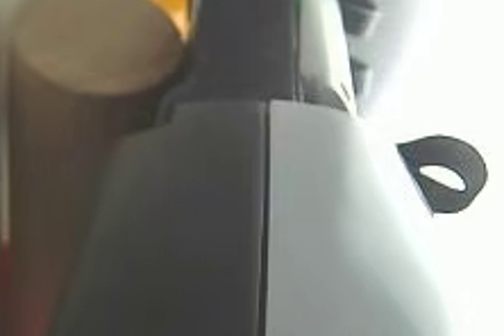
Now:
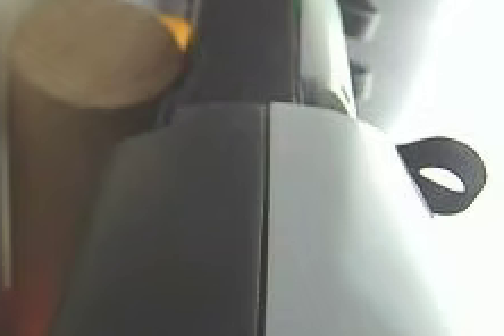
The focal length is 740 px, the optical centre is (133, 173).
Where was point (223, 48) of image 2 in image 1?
on the gripper
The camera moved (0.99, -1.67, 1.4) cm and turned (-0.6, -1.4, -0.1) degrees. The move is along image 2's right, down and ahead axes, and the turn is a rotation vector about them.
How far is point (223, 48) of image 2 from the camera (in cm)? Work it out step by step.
In image 1: it moves with the camera, so can't triangulate
Estimated depth: about 9.2 cm
